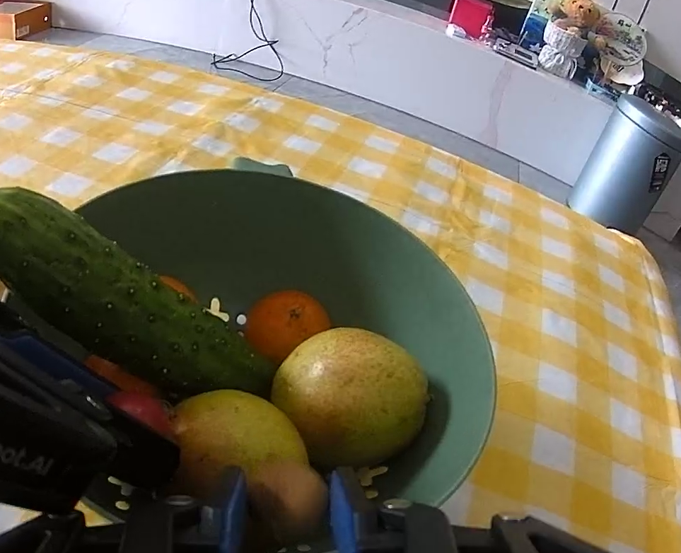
How far back from the lens is the point at 486,464, in metres? Format: JSON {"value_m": 0.27}
Give me the range from the camera to the point at 611,167. In metres, please. Format: JSON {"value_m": 1.36}
Now find how far the point at 680,243 is from the point at 322,409. In metres, please. Format: JSON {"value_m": 1.91}
What distance is the point at 680,243 from the camera at, in metres? Format: JSON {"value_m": 1.64}
the depth at the point at 322,409, in metres? Format: JSON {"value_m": 0.21}
Taking depth into account, what's the distance between the point at 522,96 and the point at 611,167, in metres? Format: JSON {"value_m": 0.37}
Is the point at 522,96 farther from the camera than the point at 648,371? Format: JSON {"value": true}
